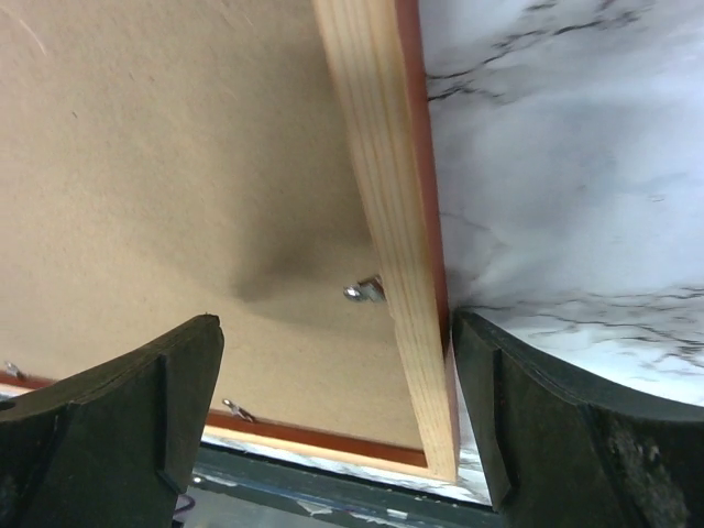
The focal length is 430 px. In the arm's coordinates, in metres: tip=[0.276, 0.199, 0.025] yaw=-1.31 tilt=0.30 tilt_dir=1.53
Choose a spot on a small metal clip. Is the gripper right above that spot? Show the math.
Small metal clip: pixel (238, 411)
Spot straight below the gripper: (342, 310)
Error right in the picture ≈ -0.065 m
Error up in the picture ≈ -0.111 m
Picture right, in the arm's axes = (cos(yaw), sin(yaw)) = (cos(-1.31), sin(-1.31)) = (0.258, -0.966)
Picture up, in the arm's axes = (-sin(yaw), cos(yaw)) = (0.966, 0.258)
Move = error right × picture right + error up × picture up = -0.065 × (0.258, -0.966) + (-0.111) × (0.966, 0.258) = (-0.124, 0.034) m
Target = tip + move = (0.276, 0.199) + (-0.124, 0.034) = (0.152, 0.233) m
Distance to move = √((-0.124)² + 0.034²) = 0.129 m
Lined up (within 0.02 m)? 0.129 ≥ 0.02, so no
